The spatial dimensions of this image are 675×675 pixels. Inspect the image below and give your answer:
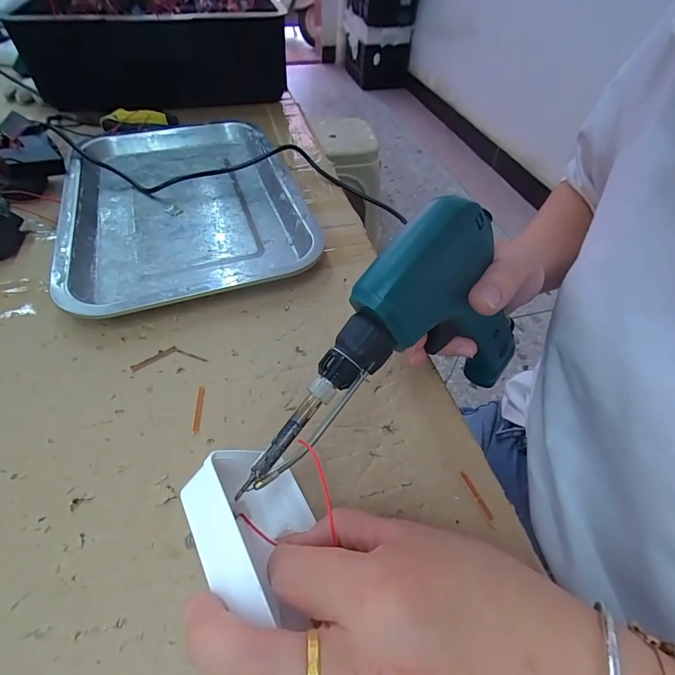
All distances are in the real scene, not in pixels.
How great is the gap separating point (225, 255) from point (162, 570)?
24.0 centimetres

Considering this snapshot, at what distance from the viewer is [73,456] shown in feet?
0.72

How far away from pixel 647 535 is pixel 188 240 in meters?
0.38

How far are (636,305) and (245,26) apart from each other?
1.846 feet

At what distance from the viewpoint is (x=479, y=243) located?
0.672 feet

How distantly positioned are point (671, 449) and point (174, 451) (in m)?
0.25

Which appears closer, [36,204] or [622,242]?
[622,242]

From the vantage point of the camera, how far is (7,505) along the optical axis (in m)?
0.20

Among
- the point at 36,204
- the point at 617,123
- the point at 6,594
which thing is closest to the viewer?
the point at 6,594

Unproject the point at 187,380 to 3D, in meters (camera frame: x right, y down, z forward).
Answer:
(-0.100, 0.029, 0.254)

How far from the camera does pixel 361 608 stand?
0.12 m

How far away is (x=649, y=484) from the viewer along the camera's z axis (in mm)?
180

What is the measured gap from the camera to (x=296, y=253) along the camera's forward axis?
0.34 metres

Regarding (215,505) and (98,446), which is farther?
(98,446)

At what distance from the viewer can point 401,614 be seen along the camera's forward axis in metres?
0.12

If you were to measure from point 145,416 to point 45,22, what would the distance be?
0.52 m

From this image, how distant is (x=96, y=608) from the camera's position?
0.17 meters

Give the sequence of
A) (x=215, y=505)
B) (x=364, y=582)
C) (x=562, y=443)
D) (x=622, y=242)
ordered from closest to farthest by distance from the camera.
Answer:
(x=364, y=582) → (x=215, y=505) → (x=622, y=242) → (x=562, y=443)

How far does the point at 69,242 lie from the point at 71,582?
255 millimetres

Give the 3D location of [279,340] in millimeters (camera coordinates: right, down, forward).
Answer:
(-43, 2, 279)

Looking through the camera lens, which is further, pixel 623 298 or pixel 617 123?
pixel 617 123

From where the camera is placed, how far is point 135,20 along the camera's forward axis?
1.496 ft

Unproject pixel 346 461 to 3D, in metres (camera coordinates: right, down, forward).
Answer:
(0.005, 0.072, 0.222)
